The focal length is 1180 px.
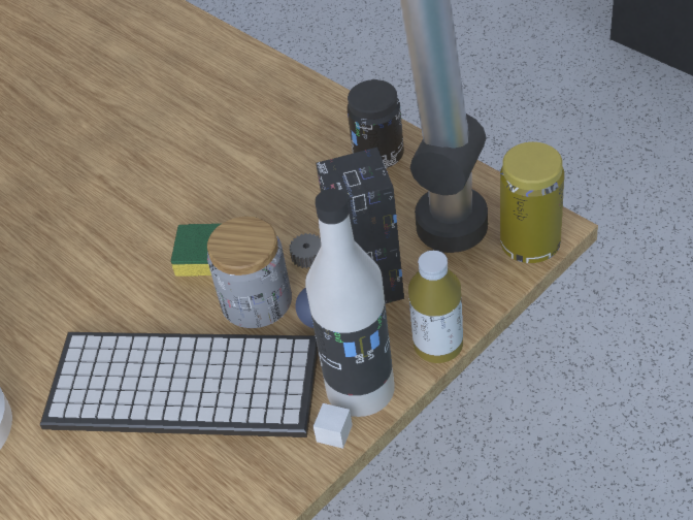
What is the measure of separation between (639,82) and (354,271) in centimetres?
186.0

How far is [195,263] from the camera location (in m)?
1.426

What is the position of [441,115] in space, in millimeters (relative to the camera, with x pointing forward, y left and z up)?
(1286, -103, 157)

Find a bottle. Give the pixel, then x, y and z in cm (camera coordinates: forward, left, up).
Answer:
(349, 314), at (115.4, -0.2, -5.3)

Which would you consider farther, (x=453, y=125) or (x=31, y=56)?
(x=31, y=56)

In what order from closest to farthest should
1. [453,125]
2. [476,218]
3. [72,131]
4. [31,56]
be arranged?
1. [453,125]
2. [476,218]
3. [72,131]
4. [31,56]

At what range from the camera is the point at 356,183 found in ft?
4.125

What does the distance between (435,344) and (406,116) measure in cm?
157.8

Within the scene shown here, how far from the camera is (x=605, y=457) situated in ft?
7.101

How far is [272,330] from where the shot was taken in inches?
54.27

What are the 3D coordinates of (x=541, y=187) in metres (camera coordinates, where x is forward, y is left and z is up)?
(1.308, -0.214, 0.080)

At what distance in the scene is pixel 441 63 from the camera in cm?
123.7

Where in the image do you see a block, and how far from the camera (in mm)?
[332, 425], 1249 mm

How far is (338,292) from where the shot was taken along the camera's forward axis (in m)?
1.141

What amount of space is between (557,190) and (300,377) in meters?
0.352

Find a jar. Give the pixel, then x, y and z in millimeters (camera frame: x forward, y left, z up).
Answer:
(531,202), at (1322, -205, 64)

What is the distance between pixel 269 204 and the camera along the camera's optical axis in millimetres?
1513

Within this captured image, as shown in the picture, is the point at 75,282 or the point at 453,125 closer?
the point at 453,125

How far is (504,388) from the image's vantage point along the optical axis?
2.283 m

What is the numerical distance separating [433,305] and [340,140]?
1.311ft
